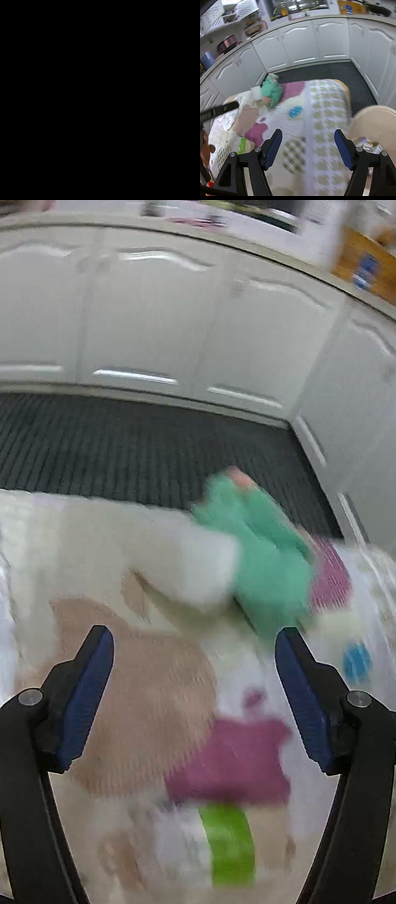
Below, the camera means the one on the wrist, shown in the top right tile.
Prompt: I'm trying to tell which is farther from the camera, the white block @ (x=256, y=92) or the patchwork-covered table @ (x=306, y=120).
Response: The white block

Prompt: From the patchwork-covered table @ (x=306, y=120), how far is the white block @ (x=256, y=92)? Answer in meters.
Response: About 0.18 meters

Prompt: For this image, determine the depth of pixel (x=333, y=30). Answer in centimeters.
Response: About 91 centimeters

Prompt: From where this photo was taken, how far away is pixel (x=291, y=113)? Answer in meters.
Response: About 0.22 meters

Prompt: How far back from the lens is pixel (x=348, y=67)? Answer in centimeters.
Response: About 111 centimeters

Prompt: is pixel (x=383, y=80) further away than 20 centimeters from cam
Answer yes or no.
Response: Yes

